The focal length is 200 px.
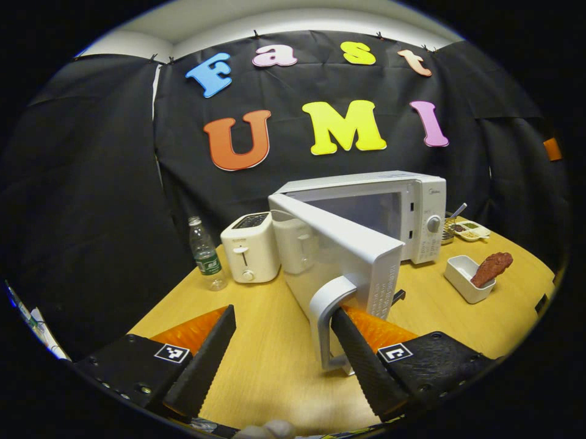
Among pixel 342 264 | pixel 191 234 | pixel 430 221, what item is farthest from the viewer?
pixel 191 234

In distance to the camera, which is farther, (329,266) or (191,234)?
(191,234)

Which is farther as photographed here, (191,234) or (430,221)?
(191,234)

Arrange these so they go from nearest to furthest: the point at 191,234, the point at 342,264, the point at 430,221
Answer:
the point at 342,264, the point at 430,221, the point at 191,234

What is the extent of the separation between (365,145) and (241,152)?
20.93 inches

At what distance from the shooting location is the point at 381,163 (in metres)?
0.759

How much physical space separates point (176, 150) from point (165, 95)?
1.336ft

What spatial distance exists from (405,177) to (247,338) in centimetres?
48.9

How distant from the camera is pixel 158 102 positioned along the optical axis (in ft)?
2.116

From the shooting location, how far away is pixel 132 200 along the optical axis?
594 millimetres

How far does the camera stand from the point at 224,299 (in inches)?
15.92

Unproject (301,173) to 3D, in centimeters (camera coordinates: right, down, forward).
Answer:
(3.5, -21.6, 78.5)

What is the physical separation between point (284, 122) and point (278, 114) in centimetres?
5.5

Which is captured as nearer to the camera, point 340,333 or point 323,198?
point 340,333

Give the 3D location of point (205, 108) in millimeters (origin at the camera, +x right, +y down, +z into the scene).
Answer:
(-397, -581, 695)

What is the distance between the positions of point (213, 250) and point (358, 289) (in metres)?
0.389

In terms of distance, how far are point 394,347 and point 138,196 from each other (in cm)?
90.4

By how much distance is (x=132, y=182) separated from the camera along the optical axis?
0.592 m

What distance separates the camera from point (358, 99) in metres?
0.699

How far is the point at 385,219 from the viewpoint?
1.584 ft

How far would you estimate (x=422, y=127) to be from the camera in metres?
0.678

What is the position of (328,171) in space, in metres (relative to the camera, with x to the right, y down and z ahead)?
(0.147, -0.230, 0.783)

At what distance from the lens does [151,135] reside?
64.4 centimetres
